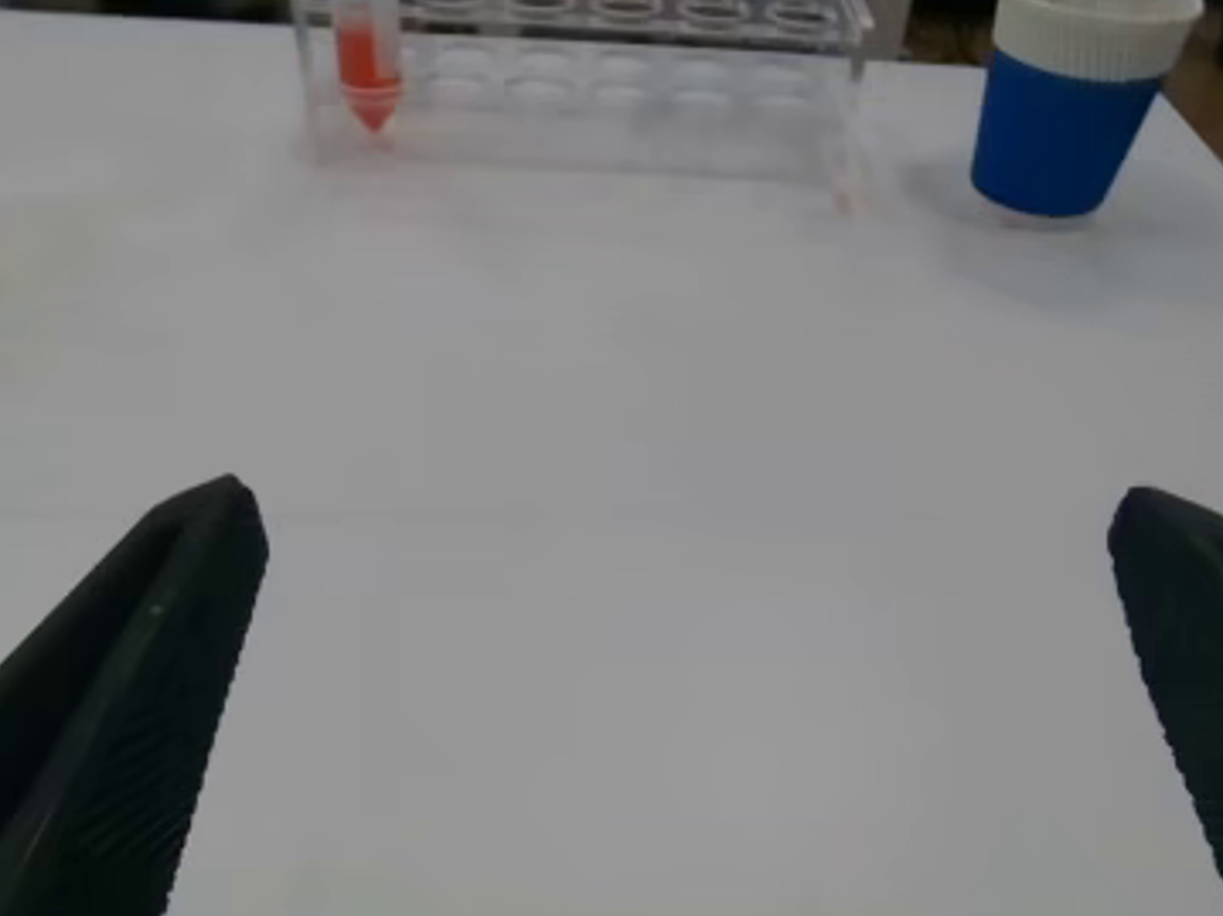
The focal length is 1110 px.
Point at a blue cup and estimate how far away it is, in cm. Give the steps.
Position in the image: (1095, 22)
Endpoints: (989, 77), (1154, 101)
Apparent size = sqrt((1154 - 989)^2 + (101 - 77)^2) = 167 px
Real size: about 6.5 cm
Distance = focal length * real size / apparent size = 1110 * 6.5 / 167 = 43.2 cm
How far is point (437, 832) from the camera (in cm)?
25.7
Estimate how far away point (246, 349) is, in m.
0.393
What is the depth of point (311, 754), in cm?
27.1
